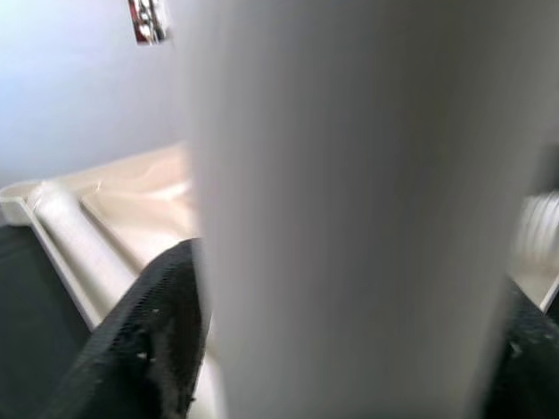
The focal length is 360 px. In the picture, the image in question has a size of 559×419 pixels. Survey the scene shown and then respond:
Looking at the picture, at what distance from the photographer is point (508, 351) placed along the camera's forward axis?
0.212ft

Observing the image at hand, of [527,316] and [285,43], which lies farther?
[527,316]

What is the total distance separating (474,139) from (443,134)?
0.019 metres

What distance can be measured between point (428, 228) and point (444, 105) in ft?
0.064

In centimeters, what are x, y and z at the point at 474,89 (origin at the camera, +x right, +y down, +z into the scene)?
(3.5, -2.2, 6.6)

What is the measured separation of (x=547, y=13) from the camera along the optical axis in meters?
0.080

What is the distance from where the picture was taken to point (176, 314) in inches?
2.74

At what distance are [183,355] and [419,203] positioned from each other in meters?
0.053

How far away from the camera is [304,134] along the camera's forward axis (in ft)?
0.165

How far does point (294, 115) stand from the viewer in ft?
0.161

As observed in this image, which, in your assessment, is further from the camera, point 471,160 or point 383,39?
point 471,160

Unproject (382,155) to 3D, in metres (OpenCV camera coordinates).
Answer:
(0.013, -0.007, 0.047)

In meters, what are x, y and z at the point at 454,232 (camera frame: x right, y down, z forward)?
(0.027, 0.004, 0.056)

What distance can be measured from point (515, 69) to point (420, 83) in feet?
0.153

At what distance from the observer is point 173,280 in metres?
0.073

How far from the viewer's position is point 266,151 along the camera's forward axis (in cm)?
5.3

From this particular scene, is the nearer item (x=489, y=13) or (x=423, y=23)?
(x=423, y=23)

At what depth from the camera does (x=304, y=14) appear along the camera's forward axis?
1.57 inches

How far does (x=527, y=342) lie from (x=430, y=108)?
0.044 meters

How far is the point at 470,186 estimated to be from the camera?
63mm
